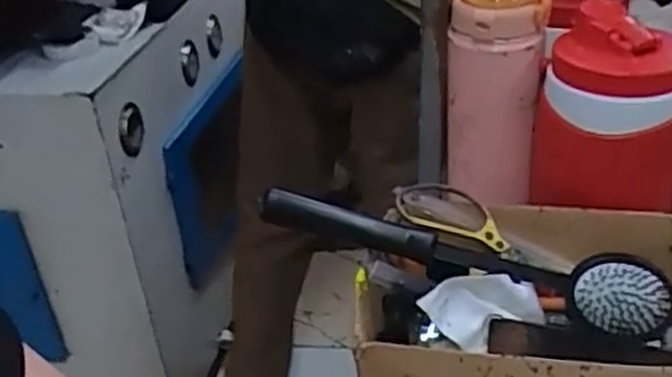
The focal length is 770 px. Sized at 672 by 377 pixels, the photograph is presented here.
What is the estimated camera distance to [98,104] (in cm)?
116.0

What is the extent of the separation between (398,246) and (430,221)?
2.17 inches

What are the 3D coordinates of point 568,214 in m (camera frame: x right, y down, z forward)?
(0.207, 0.023, 0.672)

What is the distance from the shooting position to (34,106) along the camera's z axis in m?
1.170

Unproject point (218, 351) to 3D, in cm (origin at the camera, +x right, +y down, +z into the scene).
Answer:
(-24.2, 33.9, 161.7)

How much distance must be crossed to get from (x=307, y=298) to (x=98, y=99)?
2.827 feet

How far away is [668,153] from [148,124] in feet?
2.774

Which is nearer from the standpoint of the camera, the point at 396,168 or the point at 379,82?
the point at 379,82

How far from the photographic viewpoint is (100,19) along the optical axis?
4.359 ft

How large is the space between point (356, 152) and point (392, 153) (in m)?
0.070

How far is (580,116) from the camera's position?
68.0 centimetres

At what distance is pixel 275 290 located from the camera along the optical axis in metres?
1.532

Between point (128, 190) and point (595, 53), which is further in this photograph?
point (128, 190)

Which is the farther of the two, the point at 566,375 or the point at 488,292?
the point at 488,292

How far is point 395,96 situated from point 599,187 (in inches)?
15.38

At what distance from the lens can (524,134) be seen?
754 mm

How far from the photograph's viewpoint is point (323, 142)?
1.220 meters

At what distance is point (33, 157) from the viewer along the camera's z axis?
1.193m

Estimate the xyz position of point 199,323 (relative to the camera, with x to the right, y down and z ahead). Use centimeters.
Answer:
(-26.9, 26.8, 154.6)

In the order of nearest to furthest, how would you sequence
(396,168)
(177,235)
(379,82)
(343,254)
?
(379,82) → (396,168) → (177,235) → (343,254)

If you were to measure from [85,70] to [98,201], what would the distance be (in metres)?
0.216

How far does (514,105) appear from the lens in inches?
28.90

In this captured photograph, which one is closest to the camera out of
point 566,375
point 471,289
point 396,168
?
point 566,375
